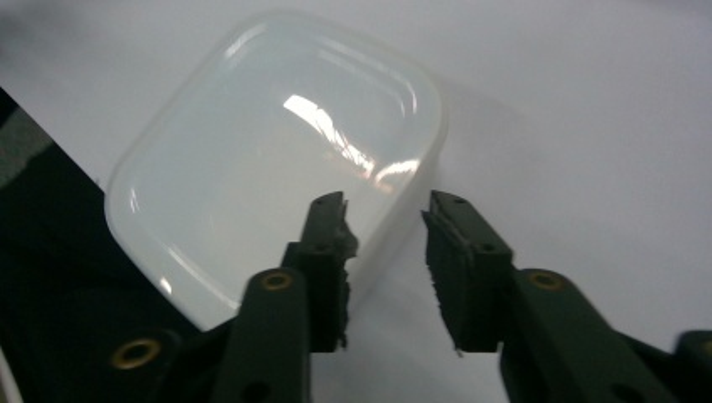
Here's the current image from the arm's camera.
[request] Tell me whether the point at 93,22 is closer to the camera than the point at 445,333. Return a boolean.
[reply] False
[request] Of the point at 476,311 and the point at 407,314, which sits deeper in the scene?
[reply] The point at 407,314
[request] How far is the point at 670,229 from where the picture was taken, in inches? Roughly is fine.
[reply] 6 inches
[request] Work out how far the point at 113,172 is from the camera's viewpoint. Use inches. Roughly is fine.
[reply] 9 inches
